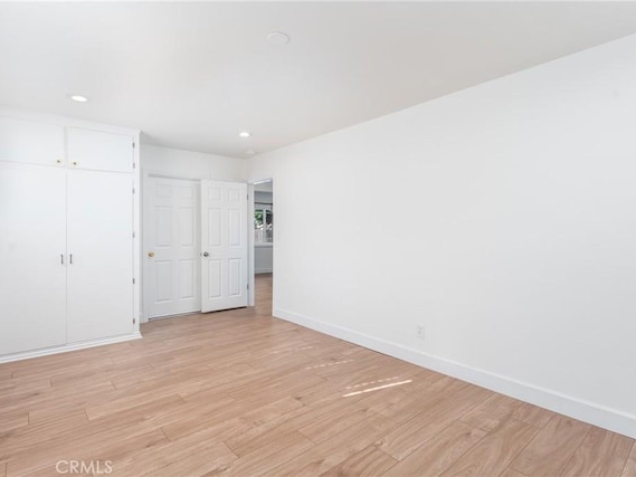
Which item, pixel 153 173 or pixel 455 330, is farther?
pixel 153 173

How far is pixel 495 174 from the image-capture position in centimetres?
288

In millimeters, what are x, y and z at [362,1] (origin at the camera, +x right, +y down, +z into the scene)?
(233, -1245, 1878)

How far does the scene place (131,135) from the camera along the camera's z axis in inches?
160

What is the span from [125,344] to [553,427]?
13.0 ft

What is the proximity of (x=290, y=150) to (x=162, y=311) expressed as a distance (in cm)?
296

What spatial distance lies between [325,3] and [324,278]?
3130mm

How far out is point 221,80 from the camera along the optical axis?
2.82 metres

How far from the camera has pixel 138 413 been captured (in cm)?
243

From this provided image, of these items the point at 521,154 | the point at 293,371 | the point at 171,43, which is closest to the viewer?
the point at 171,43

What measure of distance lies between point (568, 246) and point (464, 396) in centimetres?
133

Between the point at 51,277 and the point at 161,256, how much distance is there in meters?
1.61

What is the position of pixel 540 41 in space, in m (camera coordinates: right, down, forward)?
(1.41, -1.25, 2.31)

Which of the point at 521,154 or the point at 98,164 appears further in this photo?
the point at 98,164

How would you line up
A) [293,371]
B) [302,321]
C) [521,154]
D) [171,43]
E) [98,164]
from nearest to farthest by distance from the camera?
[171,43]
[521,154]
[293,371]
[98,164]
[302,321]

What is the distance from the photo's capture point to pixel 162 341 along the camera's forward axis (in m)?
4.03

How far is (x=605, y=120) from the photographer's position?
2.36 metres

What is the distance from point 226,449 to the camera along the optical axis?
6.73ft

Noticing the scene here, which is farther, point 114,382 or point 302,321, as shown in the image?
point 302,321

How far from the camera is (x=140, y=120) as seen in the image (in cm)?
375

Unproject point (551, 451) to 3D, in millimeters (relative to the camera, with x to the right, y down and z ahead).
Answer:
(1346, 1233, 2102)

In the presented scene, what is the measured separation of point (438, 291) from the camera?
10.7ft

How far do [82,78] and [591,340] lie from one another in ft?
13.6
